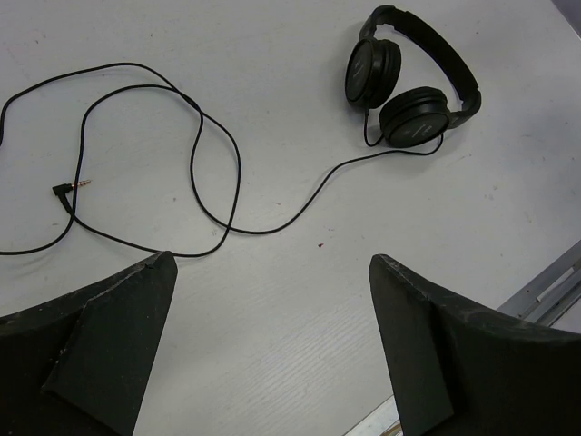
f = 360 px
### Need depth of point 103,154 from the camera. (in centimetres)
It's about 30.9 cm away.

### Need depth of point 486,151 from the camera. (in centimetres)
It's about 42.9 cm away.

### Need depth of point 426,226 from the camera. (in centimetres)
It's about 37.6 cm away.

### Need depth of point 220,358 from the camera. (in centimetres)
It's about 28.7 cm away.

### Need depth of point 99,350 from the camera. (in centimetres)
It's about 9.2 cm away.

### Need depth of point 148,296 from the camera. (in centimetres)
It's about 12.3 cm away.

